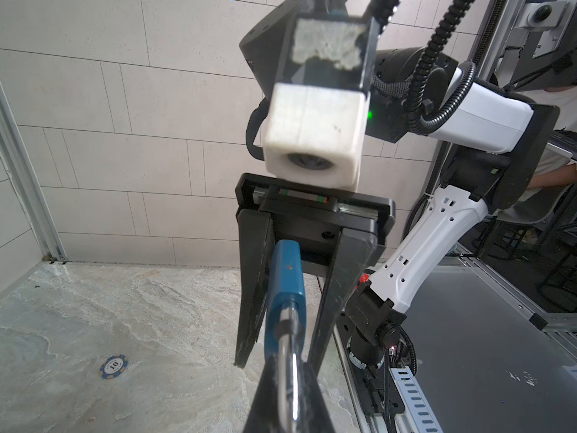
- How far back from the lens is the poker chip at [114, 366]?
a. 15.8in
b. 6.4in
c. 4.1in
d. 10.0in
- a.
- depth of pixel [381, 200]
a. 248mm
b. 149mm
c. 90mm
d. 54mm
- b.
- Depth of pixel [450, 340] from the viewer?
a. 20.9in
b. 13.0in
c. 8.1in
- a.
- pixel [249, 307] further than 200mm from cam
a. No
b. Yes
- a.
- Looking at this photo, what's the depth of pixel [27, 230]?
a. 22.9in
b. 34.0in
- a.
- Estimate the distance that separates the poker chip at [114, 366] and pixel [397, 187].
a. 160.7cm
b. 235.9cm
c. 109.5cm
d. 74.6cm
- d.
